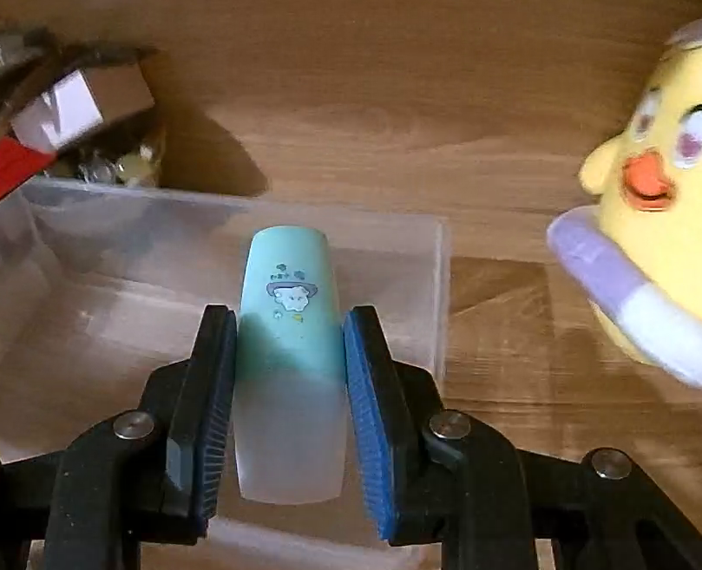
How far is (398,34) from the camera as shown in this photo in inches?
11.57

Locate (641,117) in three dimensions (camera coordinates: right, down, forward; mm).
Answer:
(153, -79, 239)

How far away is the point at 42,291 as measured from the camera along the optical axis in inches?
12.02

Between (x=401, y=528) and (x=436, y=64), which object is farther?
(x=436, y=64)

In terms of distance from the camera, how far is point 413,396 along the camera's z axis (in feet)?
0.314

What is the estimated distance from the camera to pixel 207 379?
0.094m

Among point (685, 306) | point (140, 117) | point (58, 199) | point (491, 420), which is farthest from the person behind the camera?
point (140, 117)

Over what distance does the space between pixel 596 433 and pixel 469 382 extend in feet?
0.243

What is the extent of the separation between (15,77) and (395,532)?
0.349 meters

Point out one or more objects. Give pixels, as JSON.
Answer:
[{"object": "clear bin", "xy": [205, 293]}]

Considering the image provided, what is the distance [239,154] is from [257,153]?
0.52 inches

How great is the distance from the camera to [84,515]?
60 millimetres

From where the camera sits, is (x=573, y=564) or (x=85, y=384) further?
(x=85, y=384)

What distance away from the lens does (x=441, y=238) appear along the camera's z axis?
0.240m

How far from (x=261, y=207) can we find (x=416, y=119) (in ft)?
0.438

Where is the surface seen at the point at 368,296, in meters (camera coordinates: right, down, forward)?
(0.009, 0.006, 0.288)

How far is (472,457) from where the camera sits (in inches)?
3.02

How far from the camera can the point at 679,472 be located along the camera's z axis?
22.6 cm
